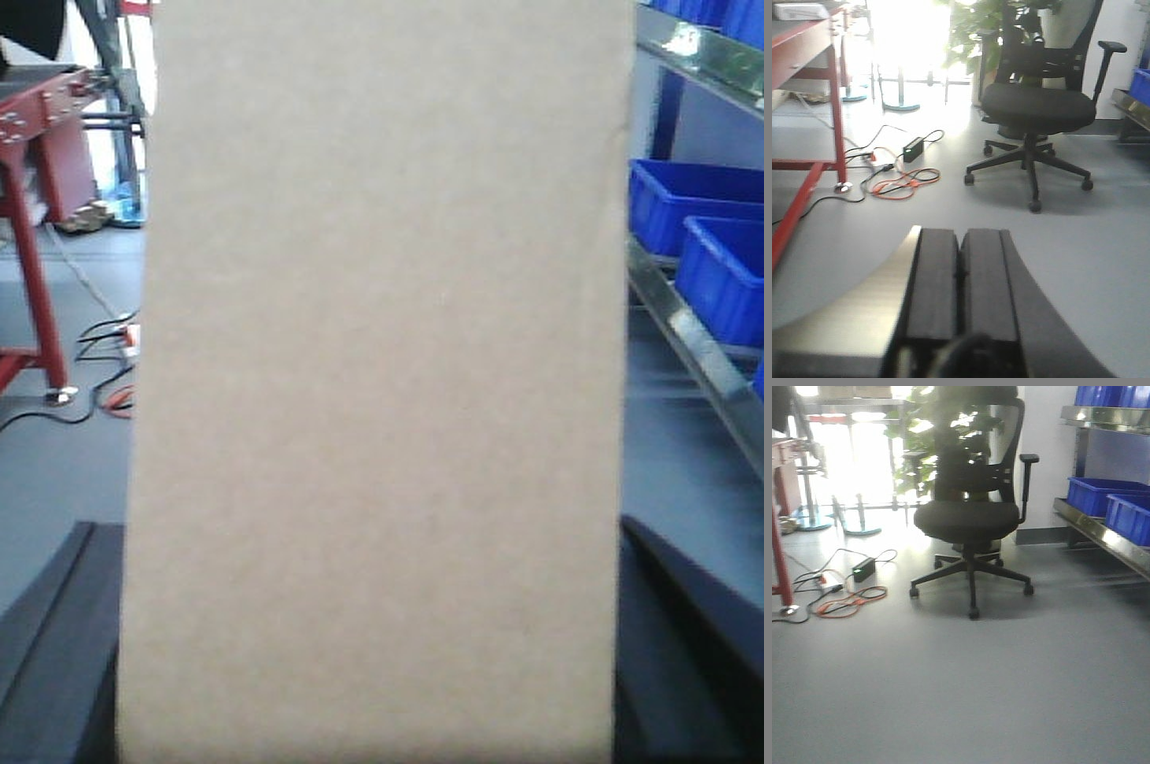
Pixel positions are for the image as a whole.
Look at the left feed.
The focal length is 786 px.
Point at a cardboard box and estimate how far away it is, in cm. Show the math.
Location: (376, 319)
Edges: (139, 373), (623, 390)
Span in pixels = √((623 - 139)² + (390 - 373)²) = 484 px
Physical span ≈ 4.7 cm
Depth = focal length · physical span / span in pixels = 786 · 4.7 / 484 = 7.6 cm
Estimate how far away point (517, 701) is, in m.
0.073
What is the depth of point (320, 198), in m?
0.077
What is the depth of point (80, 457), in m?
1.664
